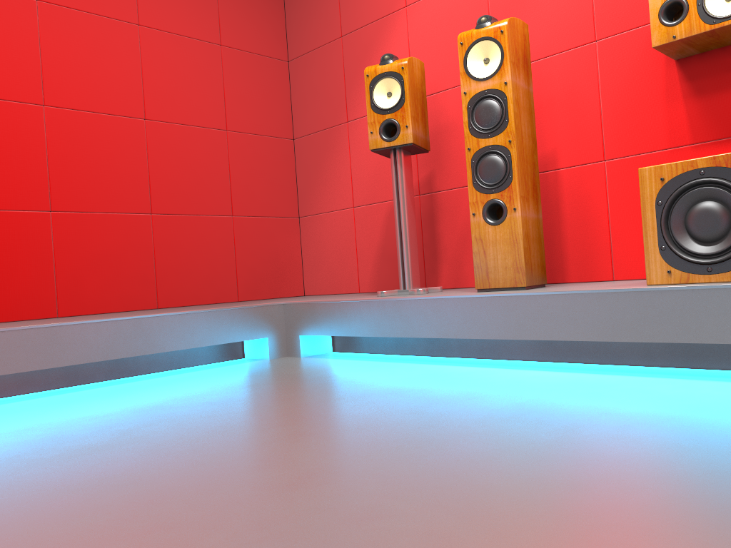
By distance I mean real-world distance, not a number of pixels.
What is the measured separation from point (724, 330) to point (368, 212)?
223 centimetres

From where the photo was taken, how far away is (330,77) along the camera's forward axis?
3.77 m

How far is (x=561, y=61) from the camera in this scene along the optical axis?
9.00ft

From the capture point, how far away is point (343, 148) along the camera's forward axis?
3.72m

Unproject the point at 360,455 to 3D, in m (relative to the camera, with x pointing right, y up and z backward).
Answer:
(-0.01, -0.34, -1.19)

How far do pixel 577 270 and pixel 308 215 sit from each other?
1814 mm

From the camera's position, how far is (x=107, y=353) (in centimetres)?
232

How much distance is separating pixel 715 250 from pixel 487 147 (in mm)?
891

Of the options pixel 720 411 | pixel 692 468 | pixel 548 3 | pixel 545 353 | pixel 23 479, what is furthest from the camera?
pixel 548 3

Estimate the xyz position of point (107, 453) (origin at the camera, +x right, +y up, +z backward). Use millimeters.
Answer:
(-547, -380, -1341)

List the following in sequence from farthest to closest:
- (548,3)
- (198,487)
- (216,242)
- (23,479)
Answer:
(216,242) > (548,3) > (23,479) > (198,487)

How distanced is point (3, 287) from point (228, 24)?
1.96 m

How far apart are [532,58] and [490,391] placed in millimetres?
1746

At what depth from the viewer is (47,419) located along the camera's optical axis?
5.80ft

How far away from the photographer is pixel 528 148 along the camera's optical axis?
2.42m

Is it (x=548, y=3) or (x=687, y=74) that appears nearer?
(x=687, y=74)

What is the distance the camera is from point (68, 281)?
301 centimetres

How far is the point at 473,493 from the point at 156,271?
2719mm

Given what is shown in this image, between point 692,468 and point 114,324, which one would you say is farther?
point 114,324

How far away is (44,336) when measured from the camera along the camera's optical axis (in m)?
2.17

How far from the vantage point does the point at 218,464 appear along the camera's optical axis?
3.92 ft

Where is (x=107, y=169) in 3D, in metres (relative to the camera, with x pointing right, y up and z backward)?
(-1.29, 0.52, -3.17)

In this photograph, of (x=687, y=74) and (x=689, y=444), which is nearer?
(x=689, y=444)
